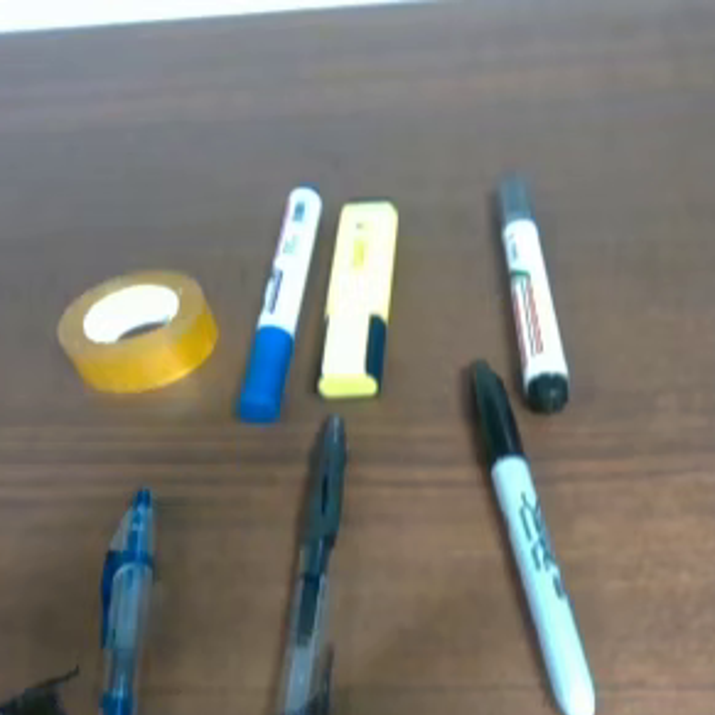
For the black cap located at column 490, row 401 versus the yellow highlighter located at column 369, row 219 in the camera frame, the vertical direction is down.
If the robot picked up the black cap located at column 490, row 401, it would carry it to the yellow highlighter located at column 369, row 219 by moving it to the left in the frame.
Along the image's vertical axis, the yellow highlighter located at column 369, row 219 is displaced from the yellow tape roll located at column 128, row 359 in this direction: up.
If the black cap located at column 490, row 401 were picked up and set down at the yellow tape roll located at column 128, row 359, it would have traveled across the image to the left.
